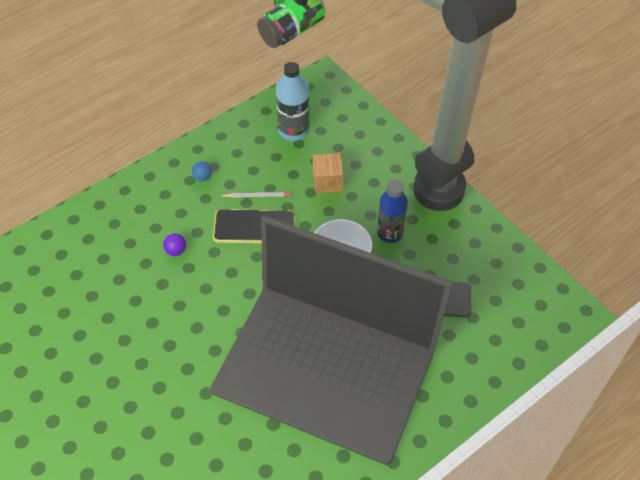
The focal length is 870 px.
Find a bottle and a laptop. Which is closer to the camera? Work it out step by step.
Bottle: at (292, 103), depth ≈ 169.4 cm
Laptop: at (335, 341), depth ≈ 151.4 cm
Compare the depths: 151.4 < 169.4
Closer to the camera: laptop
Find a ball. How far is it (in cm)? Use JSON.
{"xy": [174, 244], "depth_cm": 159.4}
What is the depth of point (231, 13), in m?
3.34
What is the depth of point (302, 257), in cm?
145.2
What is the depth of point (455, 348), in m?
1.52
